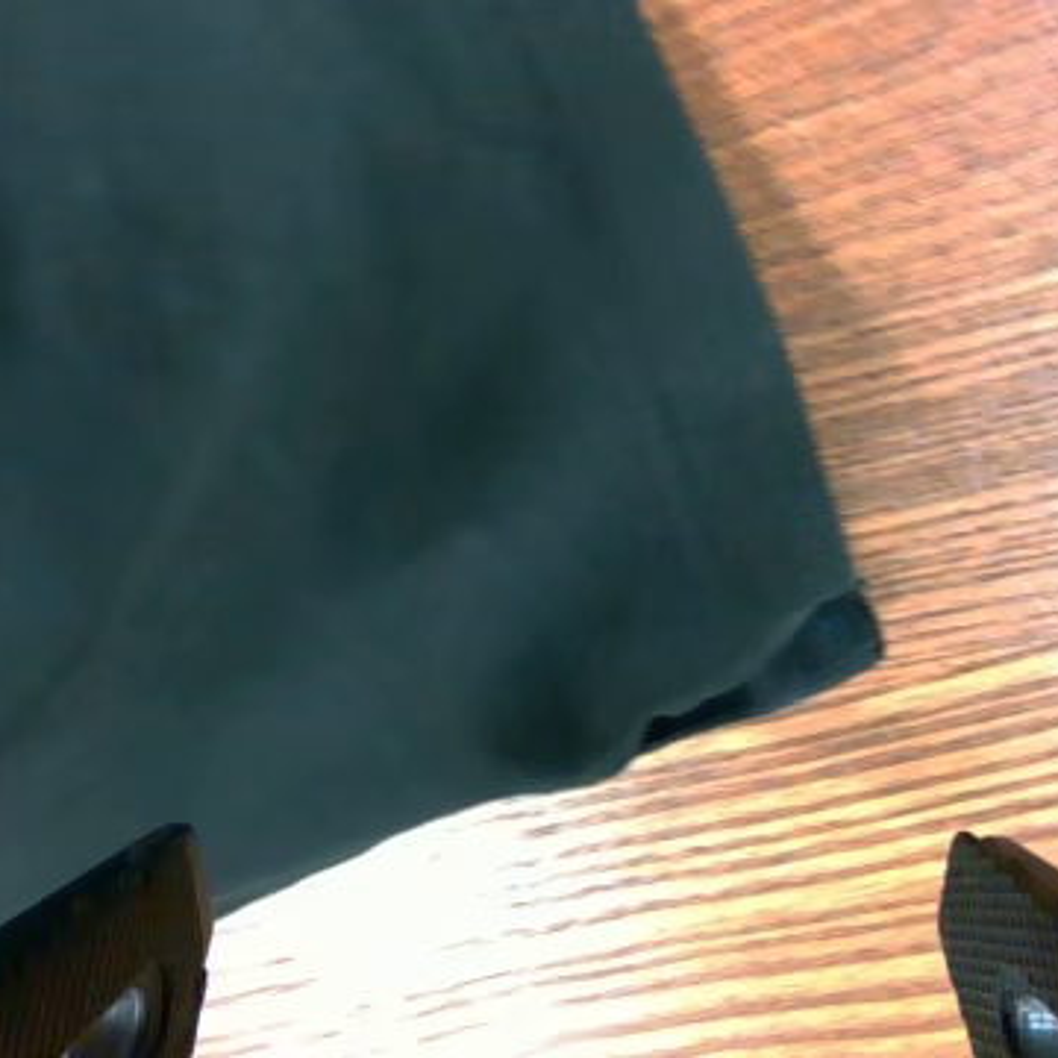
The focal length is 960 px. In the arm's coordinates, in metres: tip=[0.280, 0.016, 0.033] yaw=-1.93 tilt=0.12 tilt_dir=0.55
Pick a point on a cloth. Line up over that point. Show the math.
Cloth: pixel (248, 509)
Going straight down, the gripper lands at: (624, 677)
Error right in the picture ~ -0.052 m
Error up in the picture ~ 0.022 m
Picture right, in the arm's axes = (cos(yaw), sin(yaw)) = (cos(-1.93), sin(-1.93)) = (-0.352, -0.936)
Picture up, in the arm's axes = (-sin(yaw), cos(yaw)) = (0.936, -0.352)
Move = error right * picture right + error up * picture up = -0.052 * (-0.352, -0.936) + 0.022 * (0.936, -0.352) = (0.039, 0.041) m
New position = tip + move = (0.280, 0.016) + (0.039, 0.041) = (0.319, 0.057) m
Distance to move = sqrt(0.039**2 + 0.041**2) = 0.057 m
Lined up to begin with (within 0.02 m)? 0.057 >= 0.02, so no
